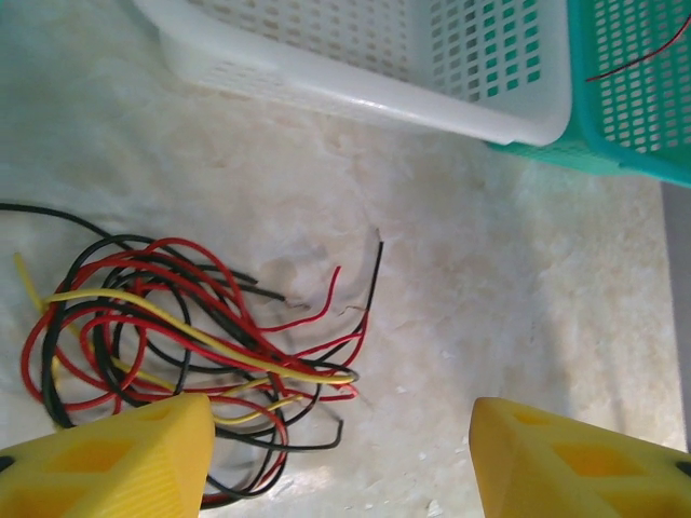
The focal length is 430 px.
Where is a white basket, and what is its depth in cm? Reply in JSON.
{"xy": [478, 69], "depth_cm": 30.5}
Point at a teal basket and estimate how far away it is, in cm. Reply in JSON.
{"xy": [629, 126], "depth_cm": 45.9}
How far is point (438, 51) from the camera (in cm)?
32.8
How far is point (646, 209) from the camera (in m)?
0.552
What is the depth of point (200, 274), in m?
0.223
